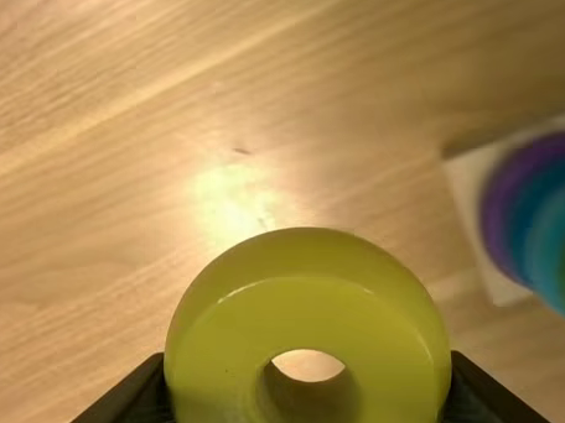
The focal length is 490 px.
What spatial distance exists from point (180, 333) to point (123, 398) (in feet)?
0.039

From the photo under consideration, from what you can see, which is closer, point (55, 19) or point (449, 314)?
point (55, 19)

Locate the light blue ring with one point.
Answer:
(545, 252)

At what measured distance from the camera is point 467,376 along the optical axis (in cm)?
7.4

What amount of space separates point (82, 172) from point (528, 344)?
0.271m

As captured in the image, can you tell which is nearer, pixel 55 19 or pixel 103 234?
pixel 55 19

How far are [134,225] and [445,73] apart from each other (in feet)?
0.598

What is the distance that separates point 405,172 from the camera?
250mm

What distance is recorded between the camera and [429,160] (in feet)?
0.808

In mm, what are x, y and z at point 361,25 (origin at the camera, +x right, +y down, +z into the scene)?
(37, -88, 227)

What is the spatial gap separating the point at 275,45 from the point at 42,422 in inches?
11.23

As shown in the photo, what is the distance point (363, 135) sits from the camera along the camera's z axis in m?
0.245

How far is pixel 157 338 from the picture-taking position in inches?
11.64

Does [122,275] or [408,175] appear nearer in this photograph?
[408,175]

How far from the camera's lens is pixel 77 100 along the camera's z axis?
0.821ft

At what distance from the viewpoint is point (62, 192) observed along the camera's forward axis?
0.880 feet

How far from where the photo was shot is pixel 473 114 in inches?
9.32

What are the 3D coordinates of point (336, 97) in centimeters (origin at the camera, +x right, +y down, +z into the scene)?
(2.7, -5.7, 23.9)

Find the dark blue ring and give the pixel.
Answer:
(540,220)

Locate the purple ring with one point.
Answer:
(501,208)
